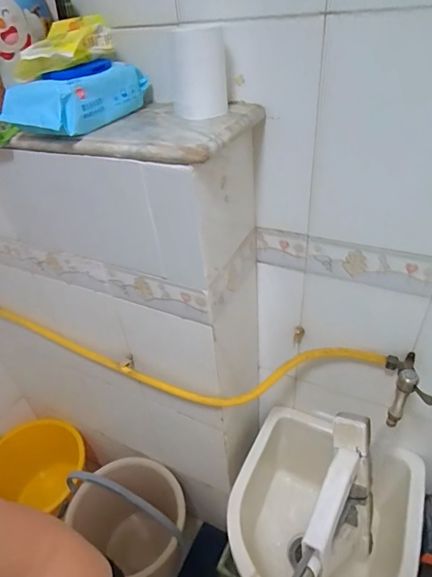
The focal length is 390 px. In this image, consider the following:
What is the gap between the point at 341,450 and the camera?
27.28 inches

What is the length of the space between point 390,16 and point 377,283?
365mm

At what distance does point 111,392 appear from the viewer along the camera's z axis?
46.72 inches

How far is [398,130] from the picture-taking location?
0.518 m

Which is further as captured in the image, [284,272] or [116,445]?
[116,445]

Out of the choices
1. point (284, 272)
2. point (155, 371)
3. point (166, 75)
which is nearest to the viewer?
point (166, 75)

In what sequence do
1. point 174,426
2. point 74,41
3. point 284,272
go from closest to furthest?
point 74,41 < point 284,272 < point 174,426

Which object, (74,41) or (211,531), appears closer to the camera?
(74,41)

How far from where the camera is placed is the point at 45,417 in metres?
1.252

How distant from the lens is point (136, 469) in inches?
41.66

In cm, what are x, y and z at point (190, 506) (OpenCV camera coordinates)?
(-7.9, 67.2, 119.6)

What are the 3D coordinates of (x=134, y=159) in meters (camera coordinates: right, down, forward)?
(-0.099, -0.157, 0.481)

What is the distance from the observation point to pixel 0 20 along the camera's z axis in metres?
0.509

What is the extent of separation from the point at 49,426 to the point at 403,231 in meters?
1.188

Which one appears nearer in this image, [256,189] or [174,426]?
[256,189]

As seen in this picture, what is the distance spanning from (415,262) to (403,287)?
0.170 feet

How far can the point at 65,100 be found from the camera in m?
0.476

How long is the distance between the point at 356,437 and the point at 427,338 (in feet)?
0.714

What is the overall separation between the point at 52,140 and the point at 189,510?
44.15 inches

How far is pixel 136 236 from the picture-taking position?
0.594 m

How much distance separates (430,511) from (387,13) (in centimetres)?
93.3

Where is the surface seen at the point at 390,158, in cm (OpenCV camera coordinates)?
(23.3, -17.3, 53.9)

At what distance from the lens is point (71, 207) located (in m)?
0.656
